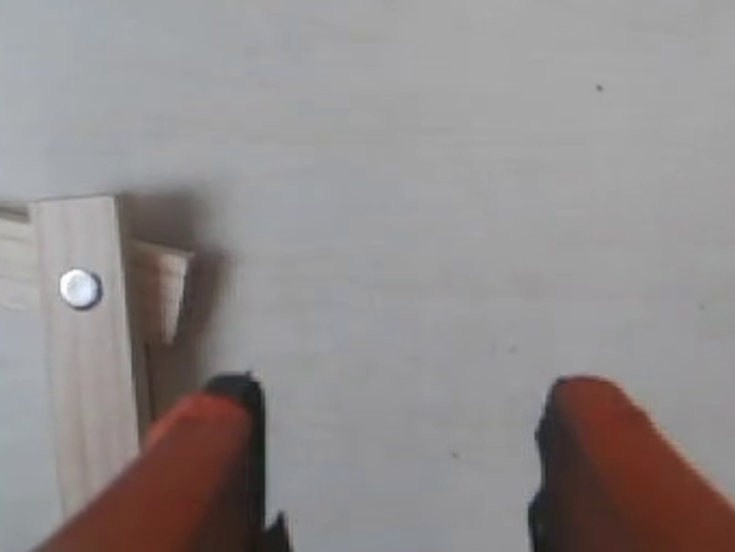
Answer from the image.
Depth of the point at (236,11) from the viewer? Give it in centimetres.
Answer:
21 centimeters
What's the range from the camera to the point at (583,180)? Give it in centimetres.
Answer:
20 centimeters
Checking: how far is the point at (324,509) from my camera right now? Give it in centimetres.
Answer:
22 centimeters
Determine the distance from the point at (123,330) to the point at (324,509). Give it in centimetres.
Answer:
5 centimeters
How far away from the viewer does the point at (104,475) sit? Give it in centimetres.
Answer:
22 centimeters
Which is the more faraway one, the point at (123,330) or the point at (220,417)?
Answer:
the point at (123,330)
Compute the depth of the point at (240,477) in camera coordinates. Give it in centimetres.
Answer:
10 centimeters
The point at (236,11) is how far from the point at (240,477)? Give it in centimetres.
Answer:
13 centimeters
